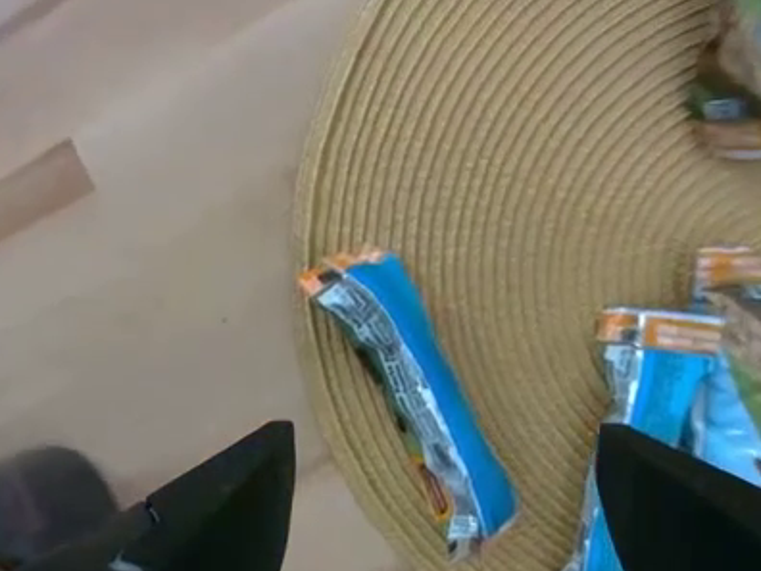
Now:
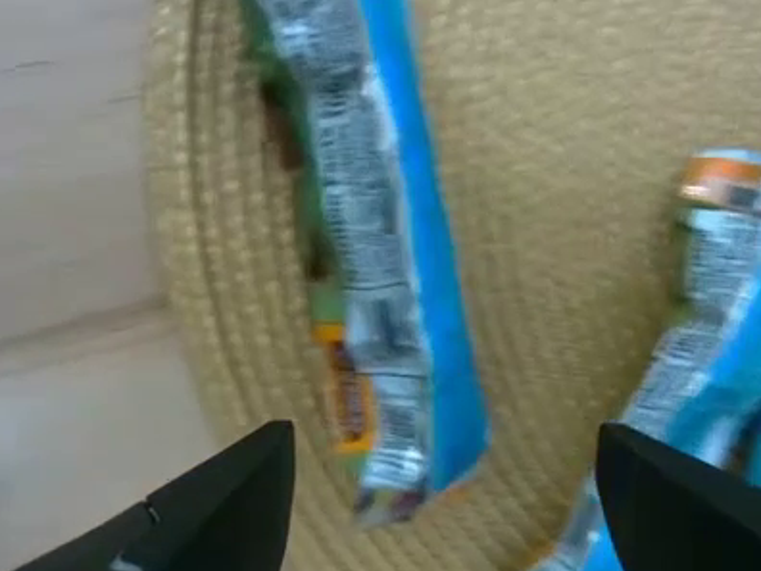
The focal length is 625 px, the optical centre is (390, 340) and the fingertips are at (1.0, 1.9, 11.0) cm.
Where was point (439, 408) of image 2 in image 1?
[476, 490]
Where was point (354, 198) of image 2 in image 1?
[409, 398]
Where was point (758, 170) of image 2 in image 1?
[635, 318]
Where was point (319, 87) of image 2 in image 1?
[382, 348]
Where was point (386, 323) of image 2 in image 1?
[440, 454]
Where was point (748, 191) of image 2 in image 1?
[632, 330]
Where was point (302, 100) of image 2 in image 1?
[375, 354]
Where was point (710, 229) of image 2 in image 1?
[612, 360]
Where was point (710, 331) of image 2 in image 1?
[620, 419]
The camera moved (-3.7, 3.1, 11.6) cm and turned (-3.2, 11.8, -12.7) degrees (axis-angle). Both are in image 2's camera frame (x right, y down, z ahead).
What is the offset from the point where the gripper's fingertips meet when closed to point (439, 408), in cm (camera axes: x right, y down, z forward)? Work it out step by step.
Same point in image 1: (476, 490)
Lens distortion: small
Without the rotation = (476, 490) rotated by (3.2, -11.8, 12.7) degrees = (317, 454)
Shift in x = 317 - 439 = -122 px
Pixels from centre = 317 - 390 = -73 px
Depth = (focal length * move right - pixels from centre * move ahead) / shift = (625 * (-3.7) - (-73) * 11.6) / (-122) = (-2312.5 - (-846.8)) / (-122) = -1465.7 / (-122) = 12.0 cm
Right of the camera = (x - centre x) * depth / focal length = (439 - 390) * 12.0 / 625 = 0.9 cm
Down from the camera = (y - centre y) * depth / focal length = (408 - 340) * 12.0 / 625 = 1.3 cm
From the fingertips = (right, down, depth) - fingertips = (0.9, 1.3, 12.0) - (1.0, 1.9, 11.0) = (-0.1, -0.6, 1.0) cm
Would the fingertips close on that exact spot? maybe
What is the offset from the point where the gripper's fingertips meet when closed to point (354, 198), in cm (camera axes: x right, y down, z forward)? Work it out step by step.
Same point in image 1: (409, 398)
Lens distortion: small
Without the rotation = (409, 398) rotated by (3.2, -11.8, 12.7) degrees = (271, 352)
Shift in y = 352 - 198 = 154 px
Pixels from centre = 352 - 340 = 12 px
Depth = (focal length * move down - pixels from centre * move ahead) / shift = (625 * 3.1 - 12 * 11.6) / 154 = (1937.5 - 139.2) / 154 = 1798.3 / 154 = 11.7 cm
Right of the camera = (x - centre x) * depth / focal length = (354 - 390) * 11.7 / 625 = -0.7 cm
Down from the camera = (y - centre y) * depth / focal length = (198 - 340) * 11.7 / 625 = -2.7 cm
From the fingertips = (right, down, depth) - fingertips = (-0.7, -2.7, 11.7) - (1.0, 1.9, 11.0) = (-1.7, -4.6, 0.7) cm
Would the fingertips close on that exact spot? no
